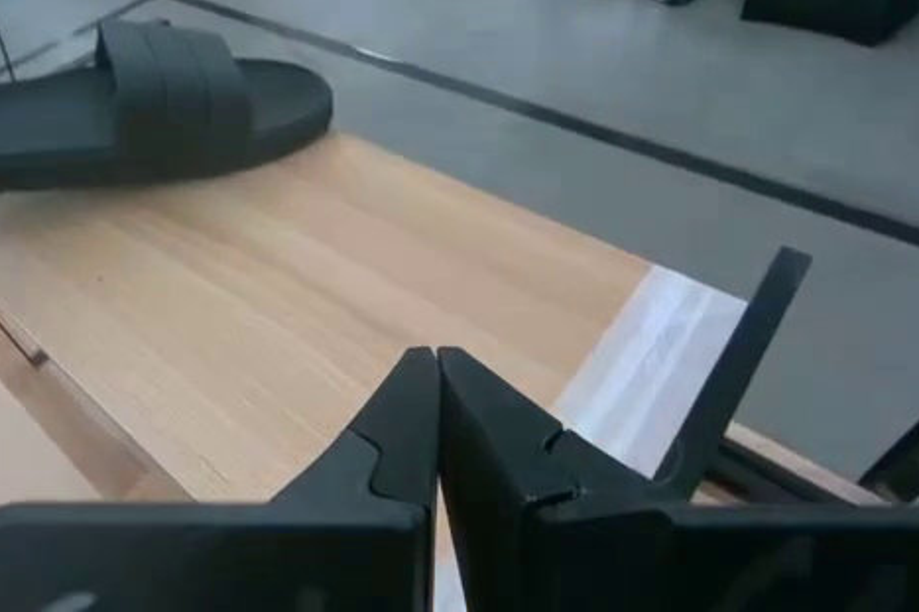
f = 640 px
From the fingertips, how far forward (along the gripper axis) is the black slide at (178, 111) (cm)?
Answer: 24.0 centimetres
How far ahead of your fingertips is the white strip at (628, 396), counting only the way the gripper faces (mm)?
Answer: 107 millimetres
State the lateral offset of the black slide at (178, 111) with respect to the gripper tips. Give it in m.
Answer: 0.112 metres left
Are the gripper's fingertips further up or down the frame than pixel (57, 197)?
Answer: down
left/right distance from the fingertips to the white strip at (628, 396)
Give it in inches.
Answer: 3.3 inches right
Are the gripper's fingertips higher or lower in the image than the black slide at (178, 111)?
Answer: lower
